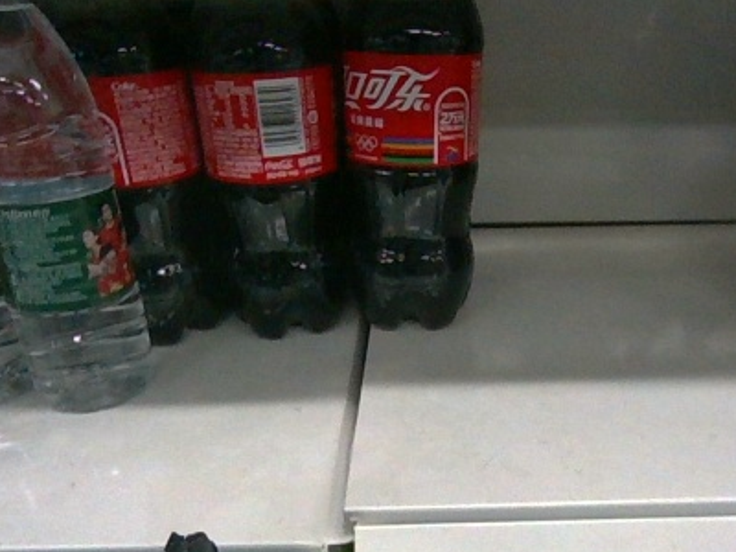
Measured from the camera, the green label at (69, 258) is 352 millimeters away.
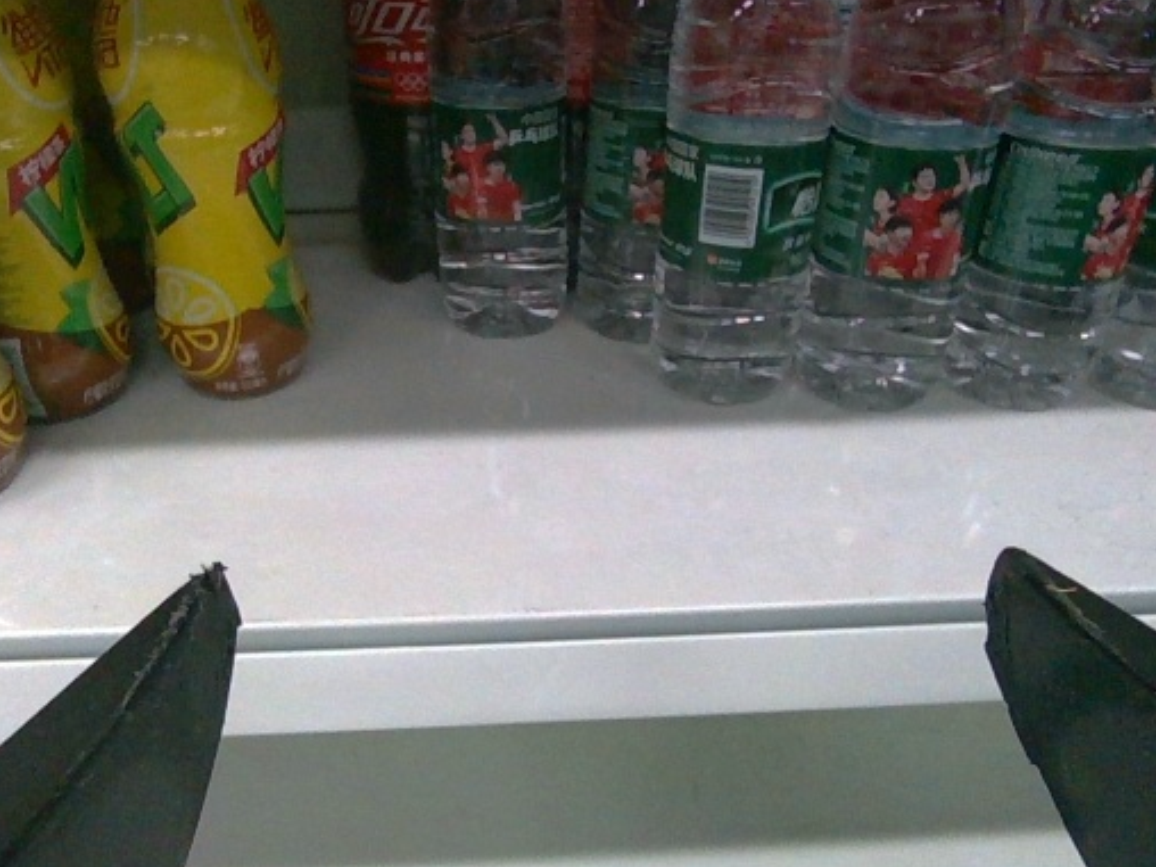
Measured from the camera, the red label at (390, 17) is 439 millimeters away.
